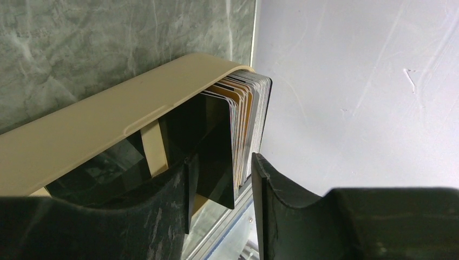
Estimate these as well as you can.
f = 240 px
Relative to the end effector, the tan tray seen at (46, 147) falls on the left.
